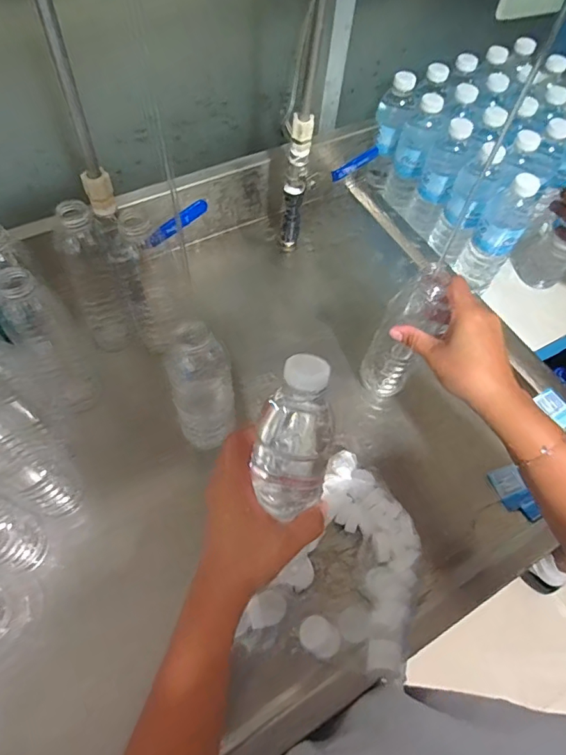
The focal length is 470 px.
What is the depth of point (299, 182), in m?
0.625
